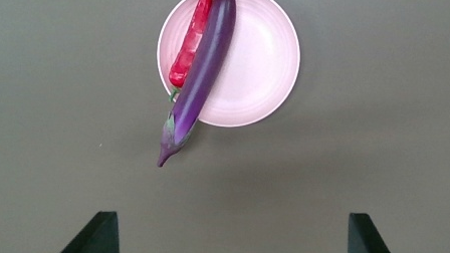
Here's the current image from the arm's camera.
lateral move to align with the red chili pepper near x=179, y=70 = 10.0 cm left
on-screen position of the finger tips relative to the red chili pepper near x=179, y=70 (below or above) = below
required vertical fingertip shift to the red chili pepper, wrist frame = 3.5 cm up
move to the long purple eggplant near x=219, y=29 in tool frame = 4.2 cm left, 9.0 cm up, 35.6 cm forward
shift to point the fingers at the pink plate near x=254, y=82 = 0.3 cm right, 1.6 cm up
